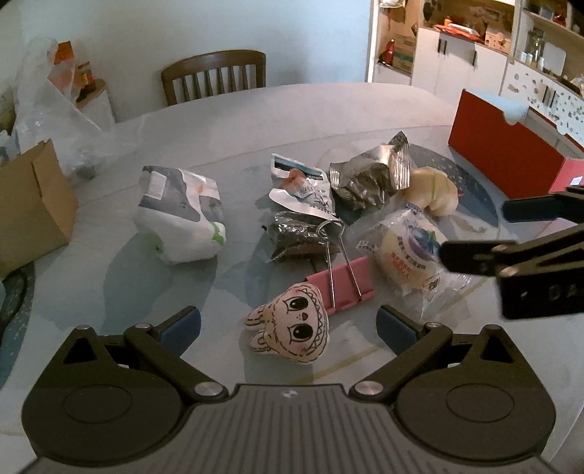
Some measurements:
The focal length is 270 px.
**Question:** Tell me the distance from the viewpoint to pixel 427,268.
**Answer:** 17.8 cm

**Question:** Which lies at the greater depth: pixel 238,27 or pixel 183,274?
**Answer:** pixel 238,27

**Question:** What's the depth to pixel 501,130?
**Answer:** 25.2 cm

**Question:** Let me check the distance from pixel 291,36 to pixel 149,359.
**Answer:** 133.5 cm

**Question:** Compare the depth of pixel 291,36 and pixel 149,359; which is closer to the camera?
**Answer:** pixel 149,359

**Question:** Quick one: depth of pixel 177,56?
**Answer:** 85.6 cm

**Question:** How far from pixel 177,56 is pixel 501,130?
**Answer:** 115.1 cm

